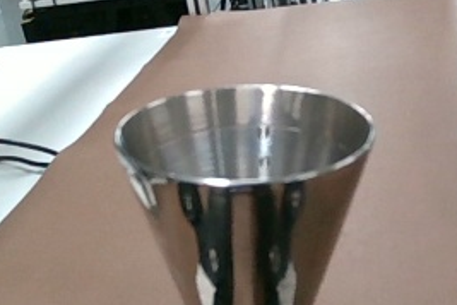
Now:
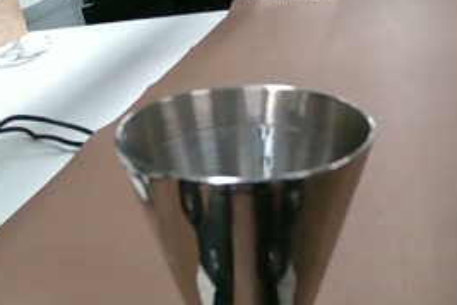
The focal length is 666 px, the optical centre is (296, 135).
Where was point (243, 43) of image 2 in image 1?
[196, 60]
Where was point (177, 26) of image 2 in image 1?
[127, 43]
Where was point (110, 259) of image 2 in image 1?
[92, 274]
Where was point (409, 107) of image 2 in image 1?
hidden
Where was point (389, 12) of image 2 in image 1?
[333, 27]
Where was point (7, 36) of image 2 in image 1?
out of view
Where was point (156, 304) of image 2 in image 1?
out of view
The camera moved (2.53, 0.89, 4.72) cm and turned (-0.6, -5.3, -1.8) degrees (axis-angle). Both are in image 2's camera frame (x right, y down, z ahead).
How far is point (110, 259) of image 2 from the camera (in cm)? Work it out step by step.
Same point in image 1: (92, 274)
Lens distortion: small
With the camera's turn undone = (92, 274) rotated by (0.6, 5.3, 1.8) degrees = (154, 258)
Parallax in x = 154 − 110 = 44 px
Pixels from centre = 154 − 296 = -142 px
Depth = (focal length × move right − pixels from centre × move ahead) / parallax = (666 × 2.53 − (-142) × 4.72) / 44 = (1684.98 − (-670.24)) / 44 = 2355.22 / 44 = 53.5 cm
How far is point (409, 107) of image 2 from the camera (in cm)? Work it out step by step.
Same point in image 1: hidden, so can't triangulate
Depth ≈ 74.8 cm
